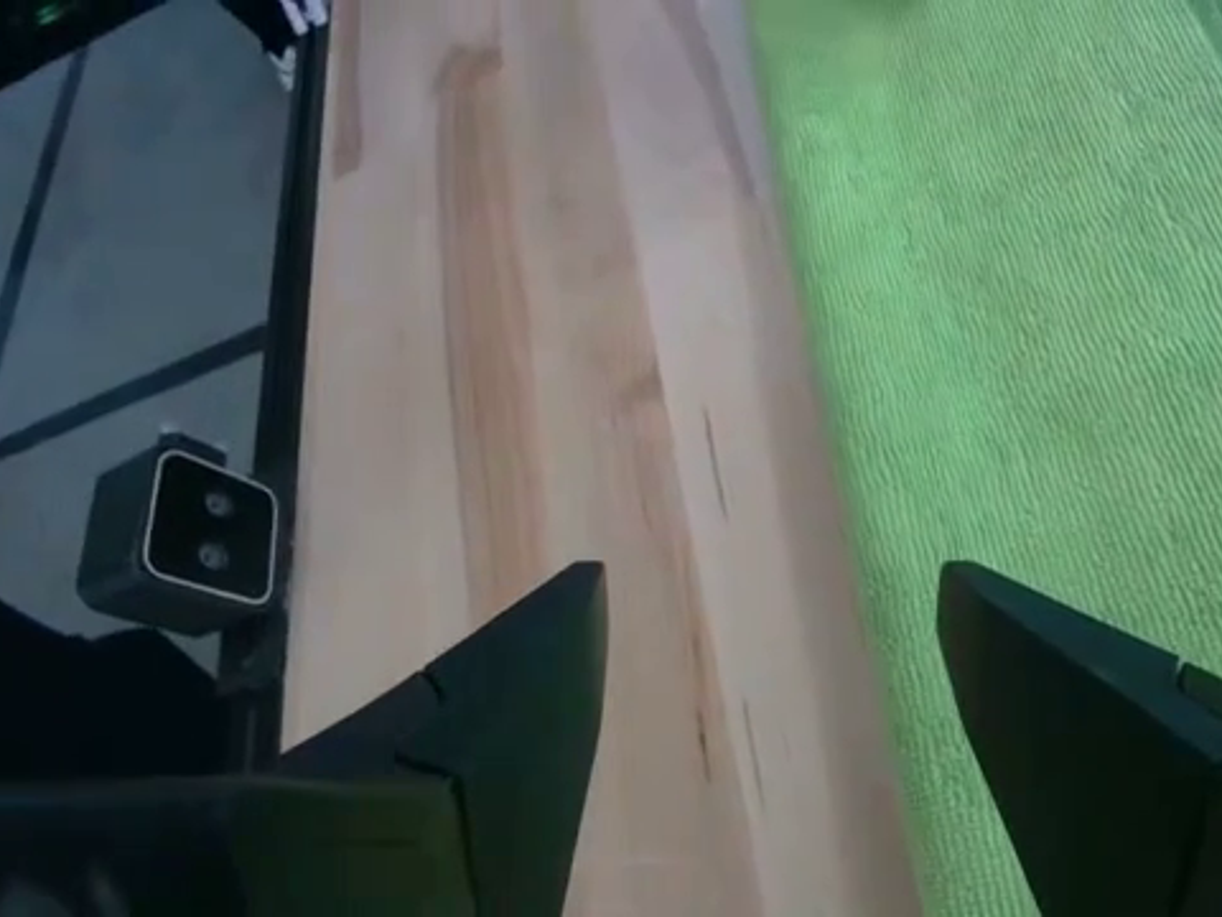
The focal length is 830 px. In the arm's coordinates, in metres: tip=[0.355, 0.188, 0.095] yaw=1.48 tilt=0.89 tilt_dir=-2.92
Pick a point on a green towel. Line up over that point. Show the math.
Green towel: pixel (1174, 411)
Where the gripper would land: (917, 718)
Gap right in the picture ≈ 0.072 m
Gap up in the picture ≈ 0.071 m
Picture right, in the arm's axes = (cos(yaw), sin(yaw)) = (cos(1.48), sin(1.48)) = (0.091, 0.996)
Picture up, in the arm's axes = (-sin(yaw), cos(yaw)) = (-0.996, 0.091)
Move = gap right × picture right + gap up × picture up = 0.072 × (0.091, 0.996) + 0.071 × (-0.996, 0.091) = (-0.064, 0.078) m
Goal = tip + move = (0.355, 0.188) + (-0.064, 0.078) = (0.291, 0.266) m
Distance to move = √((-0.064)² + 0.078²) = 0.101 m
Already lined up (within 0.02 m)? 0.101 ≥ 0.02, so no
